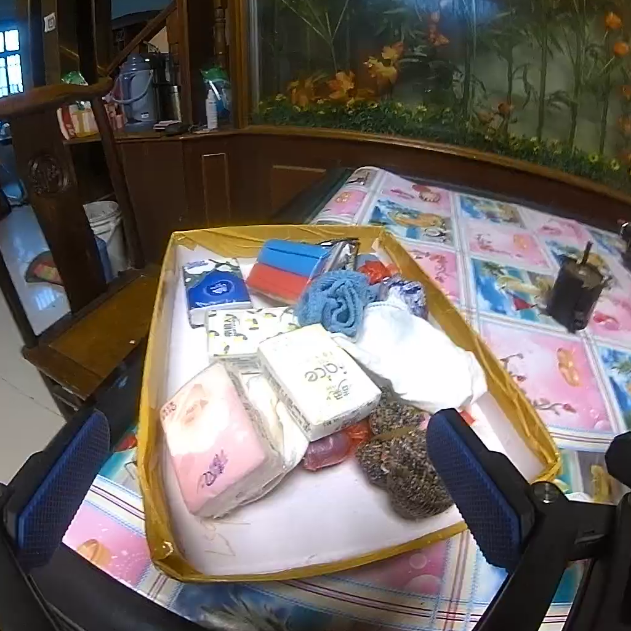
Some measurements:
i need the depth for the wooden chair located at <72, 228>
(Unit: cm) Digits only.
74.1
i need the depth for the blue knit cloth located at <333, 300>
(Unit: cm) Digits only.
24.1
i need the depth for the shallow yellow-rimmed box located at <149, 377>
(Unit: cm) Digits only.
21.8
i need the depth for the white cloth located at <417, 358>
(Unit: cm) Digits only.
22.4
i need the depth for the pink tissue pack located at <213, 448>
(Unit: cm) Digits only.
18.0
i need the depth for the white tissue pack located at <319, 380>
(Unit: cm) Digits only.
20.3
